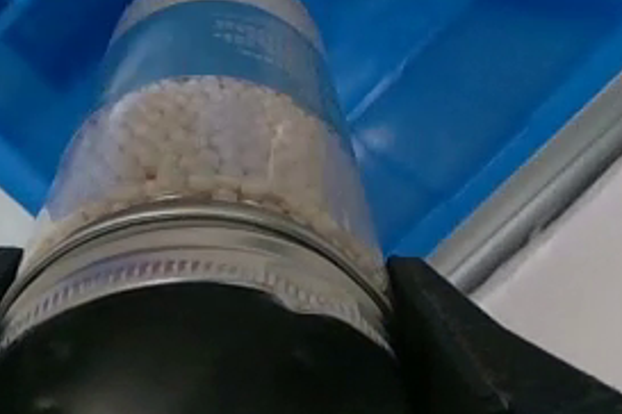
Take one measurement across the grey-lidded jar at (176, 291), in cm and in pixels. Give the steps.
True size ~ 5.0 cm
Edges: (2, 324), (380, 253)
Size in the image = sqrt((380 - 2)**2 + (324 - 253)**2) = 385 px
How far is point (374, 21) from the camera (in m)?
0.374
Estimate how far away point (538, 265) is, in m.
0.415
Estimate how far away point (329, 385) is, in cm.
10.1
